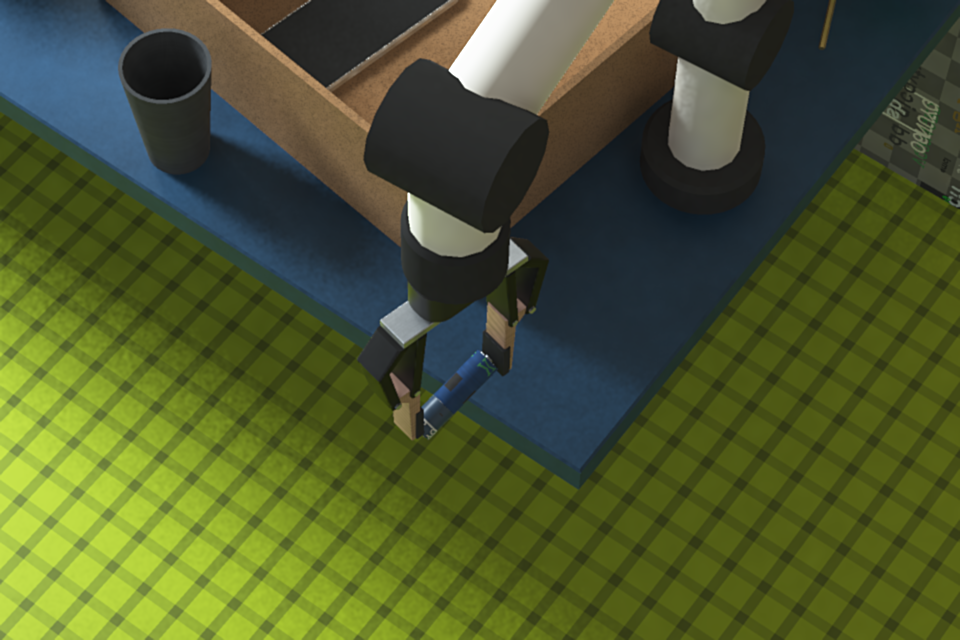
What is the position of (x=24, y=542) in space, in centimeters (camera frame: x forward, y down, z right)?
(241.5, 21.6, -44.3)

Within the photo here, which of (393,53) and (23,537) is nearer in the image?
(393,53)

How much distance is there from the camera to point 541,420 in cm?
180.5

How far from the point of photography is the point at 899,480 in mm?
2458

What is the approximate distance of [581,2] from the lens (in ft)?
4.576

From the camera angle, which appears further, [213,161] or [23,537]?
[23,537]

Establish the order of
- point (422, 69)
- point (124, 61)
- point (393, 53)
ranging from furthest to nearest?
point (393, 53) → point (124, 61) → point (422, 69)

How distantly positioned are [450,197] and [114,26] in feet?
2.300

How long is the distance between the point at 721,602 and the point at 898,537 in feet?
0.623

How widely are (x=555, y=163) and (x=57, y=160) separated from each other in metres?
0.923

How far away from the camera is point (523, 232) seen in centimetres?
188.8

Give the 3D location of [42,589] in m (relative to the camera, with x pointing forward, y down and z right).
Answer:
(2.390, 0.259, -0.421)

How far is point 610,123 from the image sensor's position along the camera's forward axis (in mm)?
1909

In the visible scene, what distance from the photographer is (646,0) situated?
200.0 cm

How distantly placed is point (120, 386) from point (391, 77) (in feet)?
2.205

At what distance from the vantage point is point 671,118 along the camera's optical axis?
73.22 inches

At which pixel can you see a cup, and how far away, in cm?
(169, 78), 189.0 cm

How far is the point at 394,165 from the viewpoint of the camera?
1.372 m
